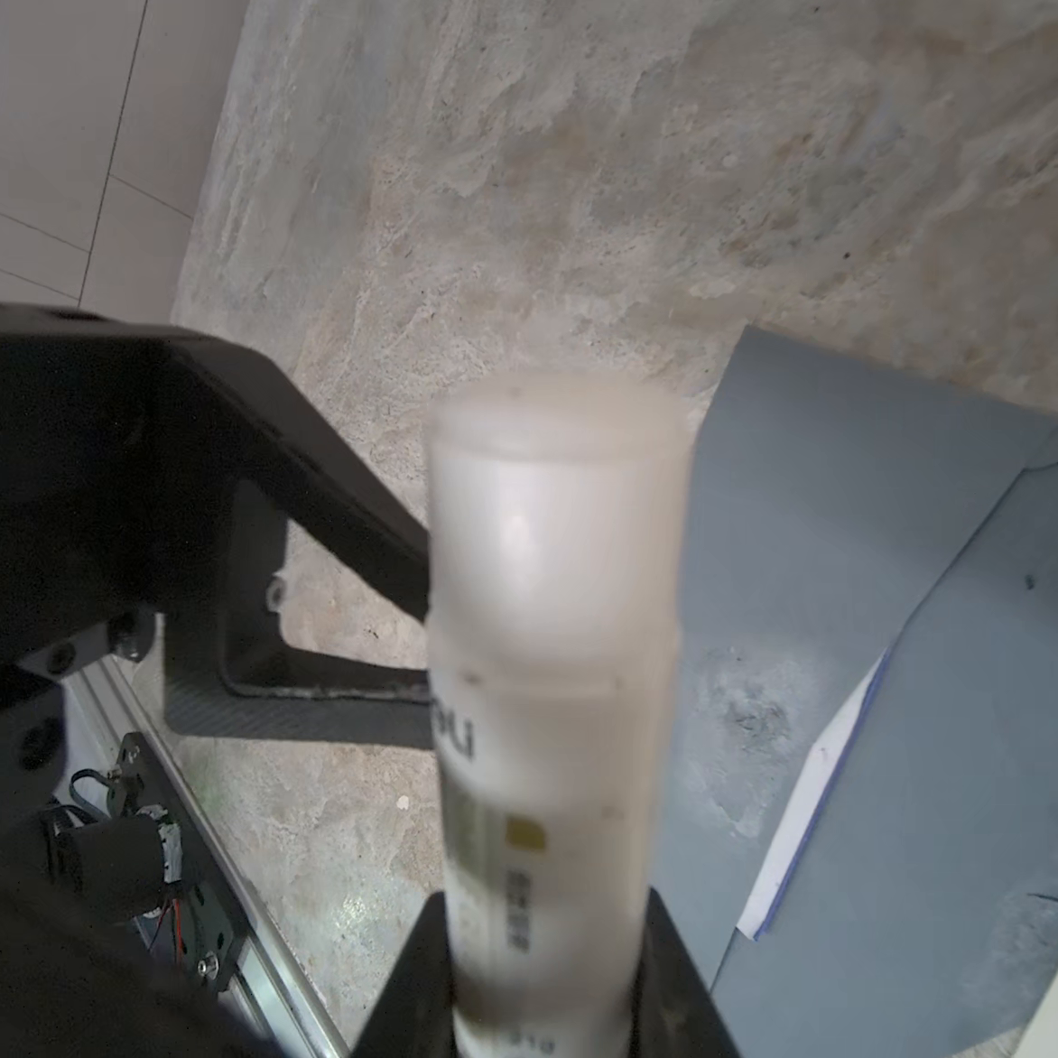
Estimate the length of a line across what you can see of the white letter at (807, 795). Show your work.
Actual span: about 8.9 cm
Edges: (746, 937), (858, 681)
Apparent span = sqrt((858 - 746)^2 + (937 - 681)^2) = 279 px
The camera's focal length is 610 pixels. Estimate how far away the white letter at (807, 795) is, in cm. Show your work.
Depth = focal length * actual span / apparent span = 610 * 8.9 / 279 = 19.5 cm
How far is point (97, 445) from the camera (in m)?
0.09
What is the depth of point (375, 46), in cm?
36.1
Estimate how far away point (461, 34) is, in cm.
31.8
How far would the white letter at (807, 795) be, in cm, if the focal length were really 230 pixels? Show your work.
Depth = focal length * actual span / apparent span = 230 * 8.9 / 279 = 7.3 cm
